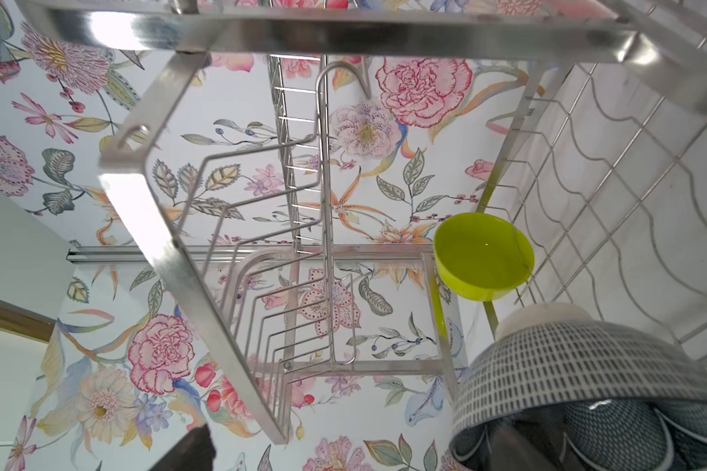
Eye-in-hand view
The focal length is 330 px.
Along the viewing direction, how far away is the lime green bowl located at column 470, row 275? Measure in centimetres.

37.0 centimetres

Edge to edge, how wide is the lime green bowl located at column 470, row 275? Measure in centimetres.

11.1 centimetres

